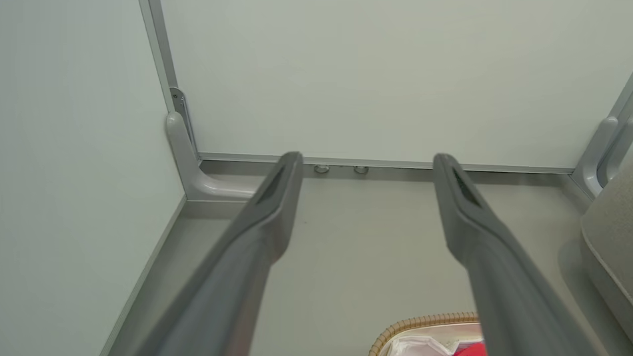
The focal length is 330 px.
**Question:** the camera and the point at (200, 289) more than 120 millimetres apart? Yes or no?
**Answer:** No

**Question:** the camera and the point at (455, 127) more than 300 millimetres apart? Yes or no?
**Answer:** Yes

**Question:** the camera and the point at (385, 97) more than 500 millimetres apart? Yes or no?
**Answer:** Yes

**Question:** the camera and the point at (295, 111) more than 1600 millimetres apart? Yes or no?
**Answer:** No

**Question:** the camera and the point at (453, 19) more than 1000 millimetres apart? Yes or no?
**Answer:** No

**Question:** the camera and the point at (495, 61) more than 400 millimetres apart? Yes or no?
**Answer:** Yes

